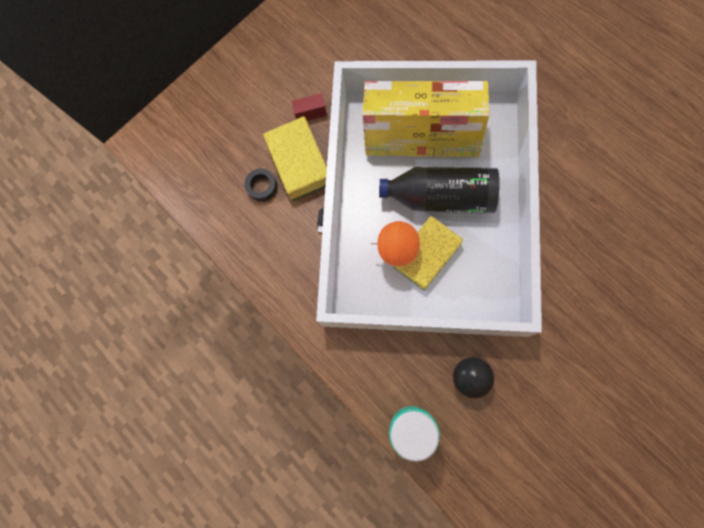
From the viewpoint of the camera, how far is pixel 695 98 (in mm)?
823

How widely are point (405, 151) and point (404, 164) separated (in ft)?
0.088

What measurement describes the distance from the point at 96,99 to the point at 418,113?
1.896ft

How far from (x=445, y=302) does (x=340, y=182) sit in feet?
0.823

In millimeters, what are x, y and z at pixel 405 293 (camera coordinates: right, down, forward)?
(80, 44, 793)

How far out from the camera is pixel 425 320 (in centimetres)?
71.0

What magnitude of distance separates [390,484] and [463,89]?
1.252 meters

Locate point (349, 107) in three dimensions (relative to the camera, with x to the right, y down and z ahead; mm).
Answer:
(-4, -259, 867)

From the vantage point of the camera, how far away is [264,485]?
163.0 centimetres

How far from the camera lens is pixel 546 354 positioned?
2.493 ft

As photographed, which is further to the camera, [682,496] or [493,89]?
[493,89]

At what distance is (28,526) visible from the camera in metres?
1.664

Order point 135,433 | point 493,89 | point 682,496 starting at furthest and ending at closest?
1. point 135,433
2. point 493,89
3. point 682,496

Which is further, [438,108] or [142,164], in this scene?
[142,164]

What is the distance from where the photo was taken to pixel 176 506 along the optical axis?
163.9 cm

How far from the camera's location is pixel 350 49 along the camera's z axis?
0.894 meters

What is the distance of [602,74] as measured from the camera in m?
0.845
